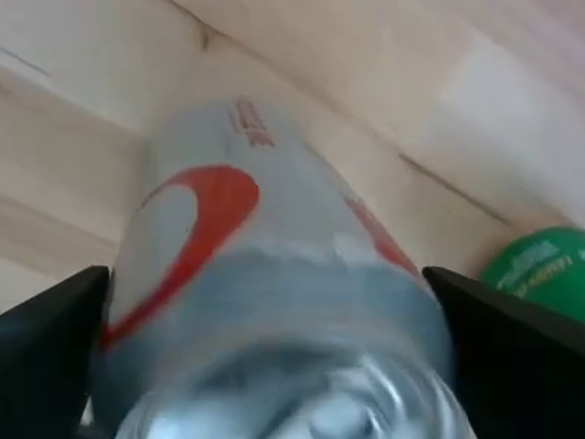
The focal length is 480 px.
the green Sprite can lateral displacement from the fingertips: Right by 10.9 cm
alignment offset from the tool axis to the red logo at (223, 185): Left by 1.2 cm / up by 2.9 cm
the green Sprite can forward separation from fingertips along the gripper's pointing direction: 5.7 cm
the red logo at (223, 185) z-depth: 8.9 cm
